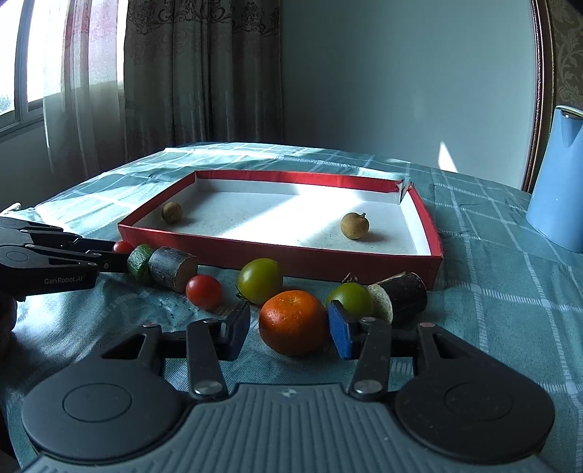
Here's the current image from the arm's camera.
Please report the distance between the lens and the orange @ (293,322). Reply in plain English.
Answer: Looks like 6 inches.
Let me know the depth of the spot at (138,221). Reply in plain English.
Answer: Depth: 11 inches.
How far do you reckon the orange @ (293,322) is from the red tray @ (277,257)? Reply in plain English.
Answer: Looks like 3 inches.
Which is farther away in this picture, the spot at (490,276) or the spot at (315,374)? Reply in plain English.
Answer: It's the spot at (490,276).
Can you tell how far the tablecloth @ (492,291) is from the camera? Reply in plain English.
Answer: 8 inches from the camera.
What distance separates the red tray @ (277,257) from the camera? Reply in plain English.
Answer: About 9 inches.
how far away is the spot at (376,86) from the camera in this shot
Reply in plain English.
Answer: Depth: 40 inches.
